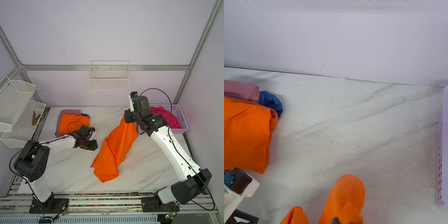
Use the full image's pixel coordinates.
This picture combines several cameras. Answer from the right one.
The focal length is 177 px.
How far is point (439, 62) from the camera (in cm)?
44.0
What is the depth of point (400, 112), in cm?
48.9
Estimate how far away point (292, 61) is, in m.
0.563
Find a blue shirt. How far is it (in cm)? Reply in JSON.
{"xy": [272, 101], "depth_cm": 53.5}
